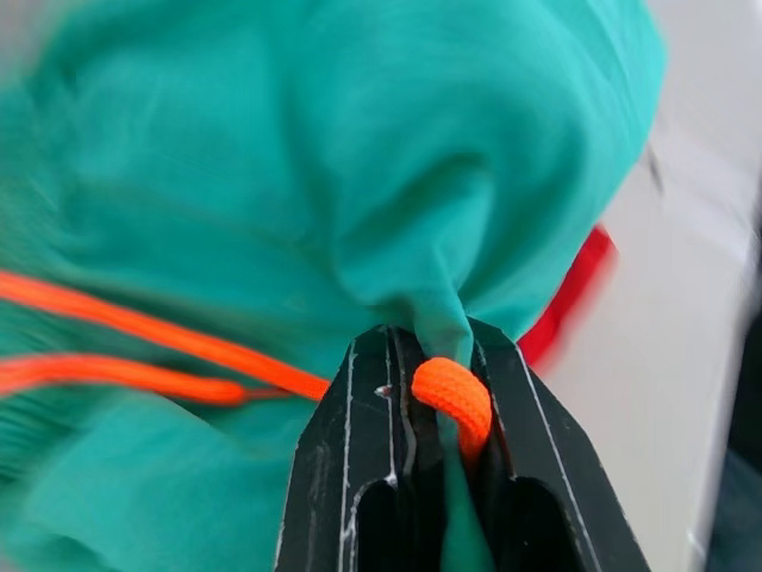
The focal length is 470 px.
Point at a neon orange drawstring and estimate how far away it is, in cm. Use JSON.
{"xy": [445, 386], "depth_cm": 6.5}
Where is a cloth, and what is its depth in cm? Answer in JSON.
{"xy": [313, 227], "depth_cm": 9.1}
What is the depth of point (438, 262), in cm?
7.4
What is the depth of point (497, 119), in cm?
7.2
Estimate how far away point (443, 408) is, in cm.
6.5
